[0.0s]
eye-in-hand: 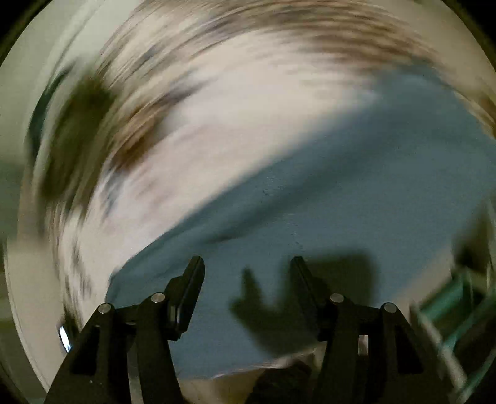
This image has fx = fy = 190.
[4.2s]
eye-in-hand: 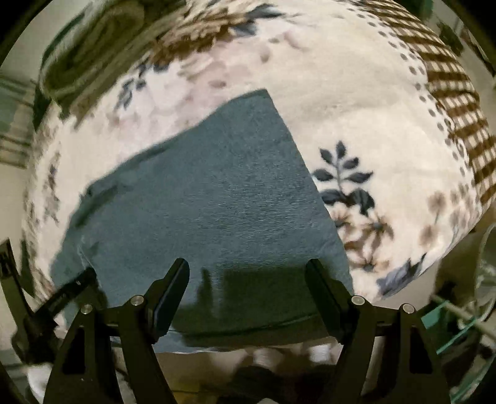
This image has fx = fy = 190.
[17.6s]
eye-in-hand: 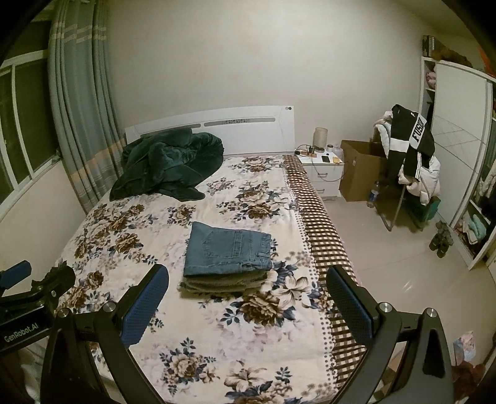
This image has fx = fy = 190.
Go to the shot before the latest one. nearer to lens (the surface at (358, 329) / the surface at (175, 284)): surface at (358, 329)
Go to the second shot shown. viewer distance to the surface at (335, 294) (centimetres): 7.2
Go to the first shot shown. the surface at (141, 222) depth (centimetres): 14.0
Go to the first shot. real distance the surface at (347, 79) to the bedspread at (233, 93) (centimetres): 7.2
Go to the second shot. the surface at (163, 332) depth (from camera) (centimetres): 6.4
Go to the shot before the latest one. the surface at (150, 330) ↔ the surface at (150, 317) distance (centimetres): 0.6
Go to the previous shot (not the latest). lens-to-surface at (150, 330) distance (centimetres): 5.7
